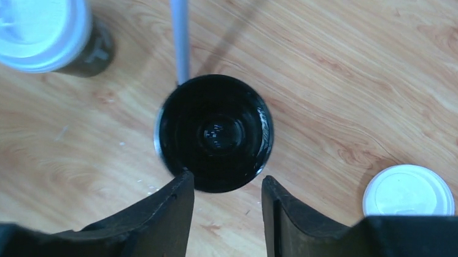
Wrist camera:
- In order to align with the glossy black cup seen at column 213, row 128, should the arm translate left or right?
- left
- What side-to-side motion aligns the claw with the white lid seen at column 407, row 190 (inches)?
- 8.0 inches right
- How much distance separates the camera from the white lid seen at column 407, row 190 (inches)?
- 11.9 inches
- I need the approach-axis distance from the fingertips to the glossy black cup seen at column 213, row 128. (in inches)
- 3.8 inches
